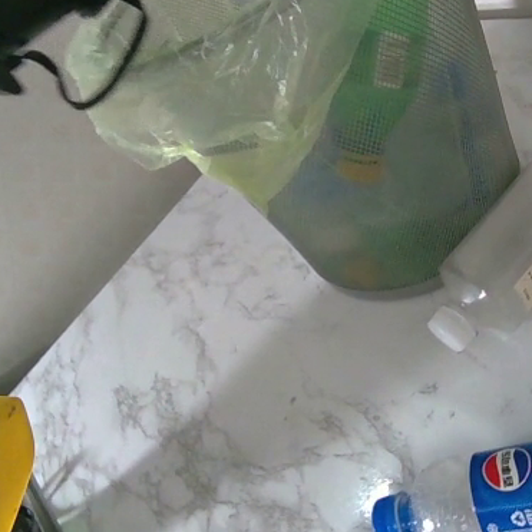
(1) Coming at the printed label at [508, 481] from the side opposite the gripper: is that from the left or right in the image?
Solution: right
(2) If an object at the centre and the green bottle at [377, 89] were listed from left to right, would the green bottle at [377, 89] be listed before or after the centre object?
Solution: after
(3) A tight bounding box around the green bottle at [377, 89] must grow to also include the printed label at [508, 481]. Which side edge has to be pushed outward, the left or right one?
Solution: right
